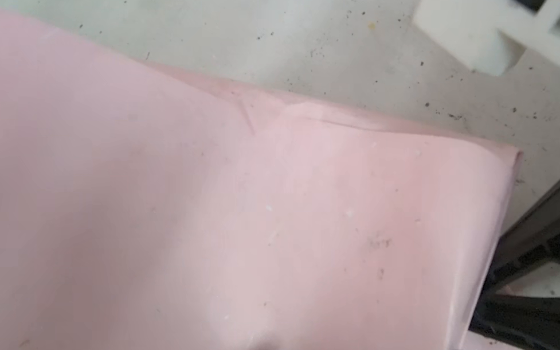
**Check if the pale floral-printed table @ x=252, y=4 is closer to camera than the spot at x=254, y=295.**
nope

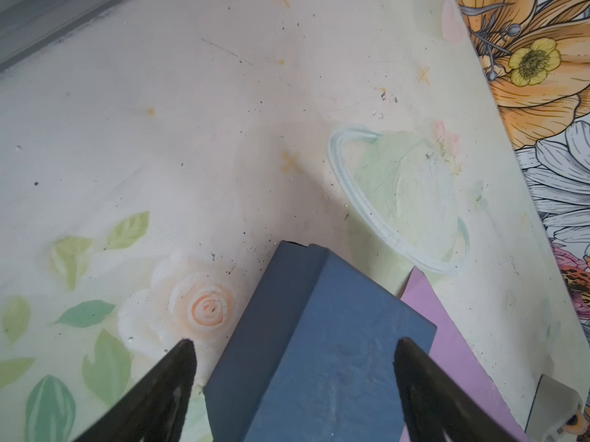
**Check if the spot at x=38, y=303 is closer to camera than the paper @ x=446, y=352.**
yep

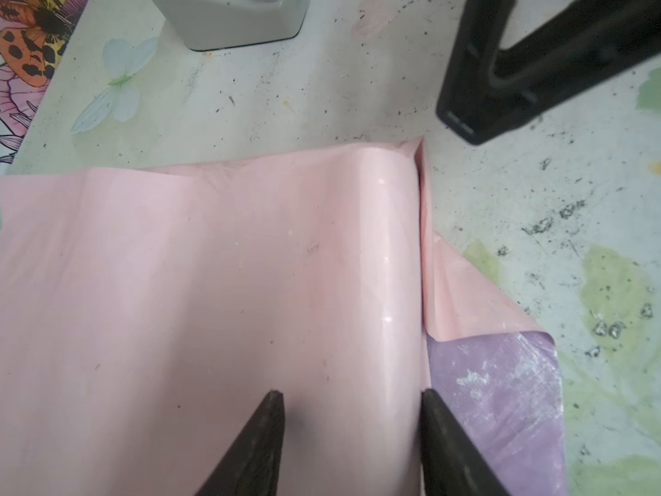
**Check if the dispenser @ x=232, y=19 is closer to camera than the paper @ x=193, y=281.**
nope

